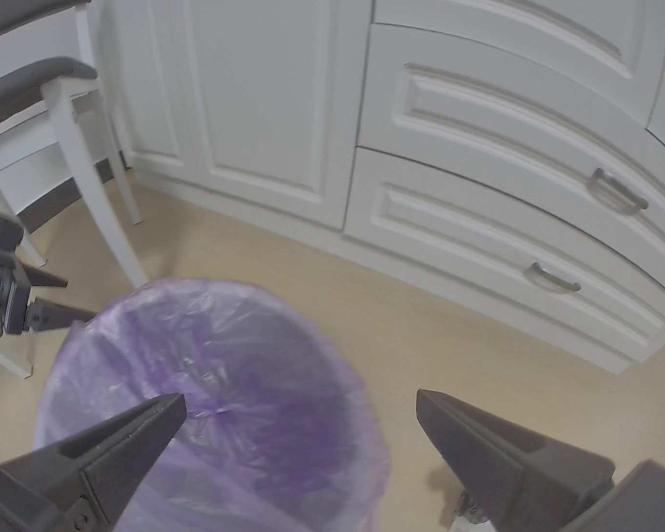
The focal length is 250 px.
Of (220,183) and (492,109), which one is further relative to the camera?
(220,183)

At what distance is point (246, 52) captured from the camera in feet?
1.090

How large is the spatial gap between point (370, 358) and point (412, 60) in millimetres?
451

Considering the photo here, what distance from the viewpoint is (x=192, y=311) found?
18.6 cm

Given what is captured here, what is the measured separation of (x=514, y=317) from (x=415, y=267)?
243 millimetres

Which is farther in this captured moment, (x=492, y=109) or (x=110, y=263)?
(x=110, y=263)

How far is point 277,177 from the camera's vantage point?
495 mm

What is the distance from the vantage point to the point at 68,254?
18.89 inches

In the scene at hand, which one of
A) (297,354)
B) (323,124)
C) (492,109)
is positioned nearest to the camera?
(297,354)

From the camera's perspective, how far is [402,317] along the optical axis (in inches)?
19.22

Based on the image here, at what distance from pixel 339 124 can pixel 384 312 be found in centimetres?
34.8

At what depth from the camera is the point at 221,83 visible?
0.386 metres

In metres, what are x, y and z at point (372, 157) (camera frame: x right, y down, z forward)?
(0.067, -0.173, 0.388)

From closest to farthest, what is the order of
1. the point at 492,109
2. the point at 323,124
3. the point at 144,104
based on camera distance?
the point at 492,109
the point at 323,124
the point at 144,104

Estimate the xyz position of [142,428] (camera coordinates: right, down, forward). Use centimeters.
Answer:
(-5.6, 5.0, 5.4)

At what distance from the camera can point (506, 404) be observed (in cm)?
37.6

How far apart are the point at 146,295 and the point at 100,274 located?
500 millimetres

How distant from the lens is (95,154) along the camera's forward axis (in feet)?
2.331

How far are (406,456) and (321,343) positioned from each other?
293 millimetres

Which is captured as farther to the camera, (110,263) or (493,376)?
(110,263)

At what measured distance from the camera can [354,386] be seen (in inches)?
5.98

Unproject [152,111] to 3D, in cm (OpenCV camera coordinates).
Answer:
(-45.0, -40.5, 48.4)

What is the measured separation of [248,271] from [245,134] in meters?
0.287
